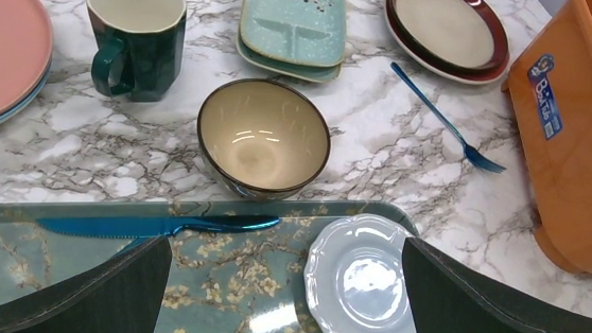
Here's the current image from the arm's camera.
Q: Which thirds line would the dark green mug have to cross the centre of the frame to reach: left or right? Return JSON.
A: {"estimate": "right"}
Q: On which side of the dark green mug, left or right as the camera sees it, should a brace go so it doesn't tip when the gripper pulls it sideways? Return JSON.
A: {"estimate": "right"}
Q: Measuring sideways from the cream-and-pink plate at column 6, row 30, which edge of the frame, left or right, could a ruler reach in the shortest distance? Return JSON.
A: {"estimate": "left"}
